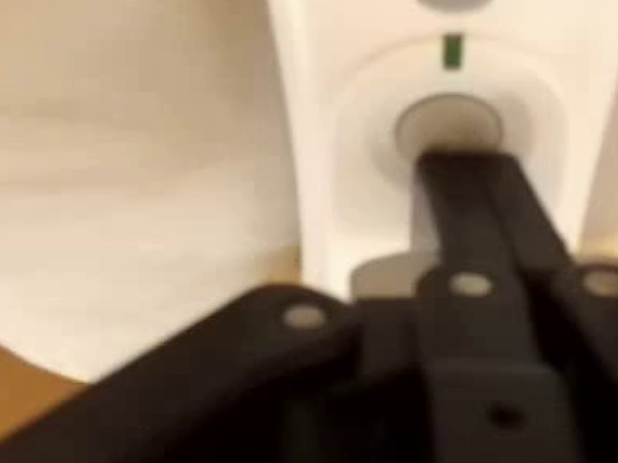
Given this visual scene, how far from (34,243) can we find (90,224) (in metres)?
0.011

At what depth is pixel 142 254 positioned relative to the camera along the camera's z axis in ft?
0.630

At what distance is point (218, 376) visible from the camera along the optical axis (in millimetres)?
111

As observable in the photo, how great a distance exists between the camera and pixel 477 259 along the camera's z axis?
0.443 feet

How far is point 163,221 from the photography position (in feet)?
0.610

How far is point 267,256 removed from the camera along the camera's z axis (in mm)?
194

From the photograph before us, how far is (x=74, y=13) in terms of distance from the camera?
6.05 inches

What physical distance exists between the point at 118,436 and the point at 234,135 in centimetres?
7.7

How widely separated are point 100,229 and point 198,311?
2.6cm

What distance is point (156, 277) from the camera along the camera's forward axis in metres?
0.196

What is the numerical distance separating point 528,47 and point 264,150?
0.044 m

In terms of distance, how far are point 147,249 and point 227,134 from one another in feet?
0.097

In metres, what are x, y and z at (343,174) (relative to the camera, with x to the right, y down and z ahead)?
(0.005, -0.008, 0.167)

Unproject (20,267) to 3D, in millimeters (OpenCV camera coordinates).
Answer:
(-48, 6, 196)

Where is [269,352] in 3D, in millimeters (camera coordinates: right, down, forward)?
(-4, 11, 114)

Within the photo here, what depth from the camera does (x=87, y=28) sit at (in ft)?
0.511

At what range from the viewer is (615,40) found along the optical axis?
14.8 centimetres
